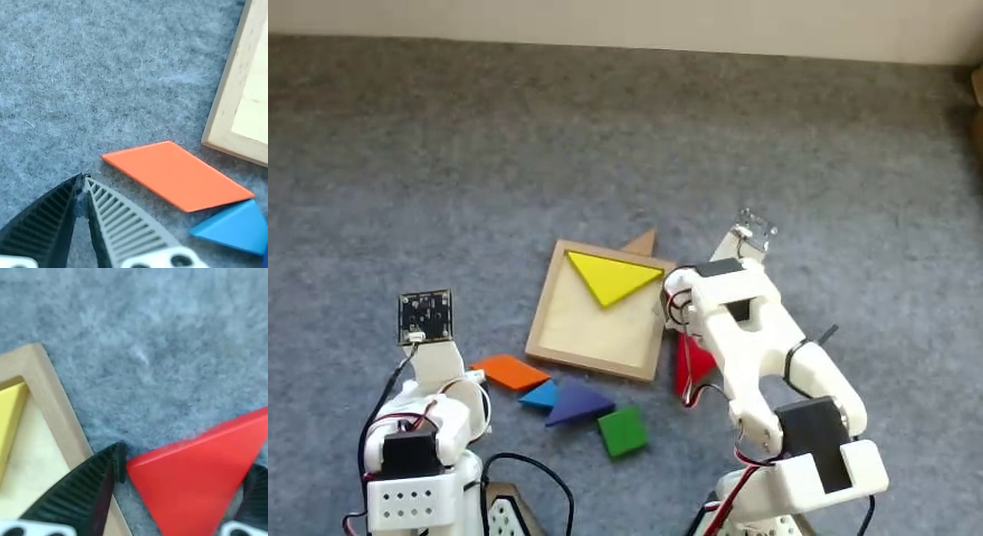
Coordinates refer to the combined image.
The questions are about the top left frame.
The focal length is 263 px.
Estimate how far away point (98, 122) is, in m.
0.134
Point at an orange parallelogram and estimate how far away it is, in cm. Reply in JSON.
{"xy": [173, 175], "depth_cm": 12.4}
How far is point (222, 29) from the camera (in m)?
0.139
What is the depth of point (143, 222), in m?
0.091
